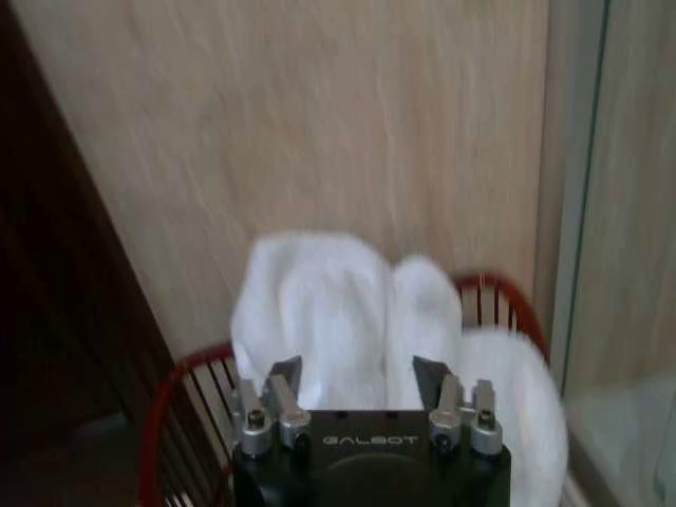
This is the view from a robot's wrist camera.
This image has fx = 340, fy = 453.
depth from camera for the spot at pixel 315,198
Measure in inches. Approx. 16.5 inches.
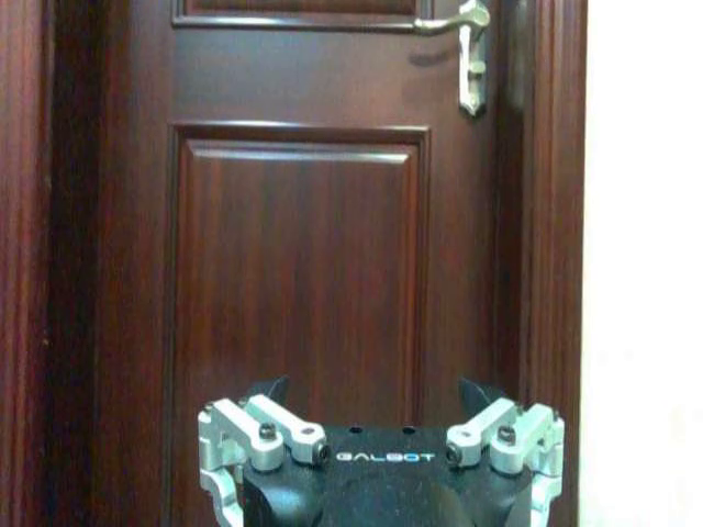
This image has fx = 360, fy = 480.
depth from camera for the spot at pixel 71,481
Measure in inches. Approx. 22.1 inches.
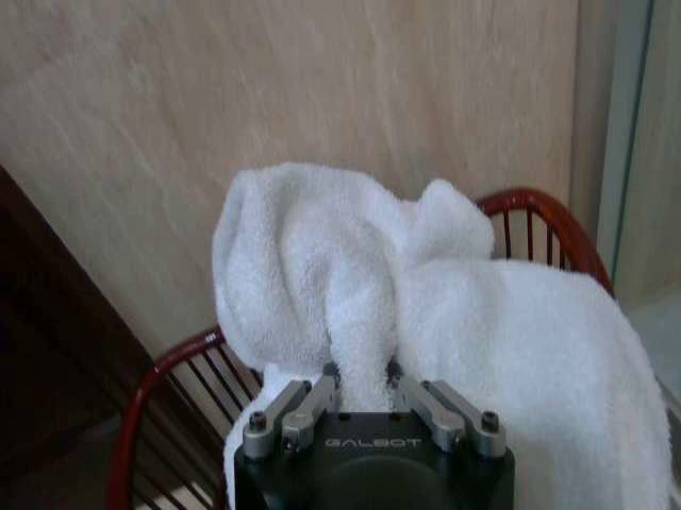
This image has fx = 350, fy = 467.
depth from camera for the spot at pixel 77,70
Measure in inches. Approx. 11.1 inches.
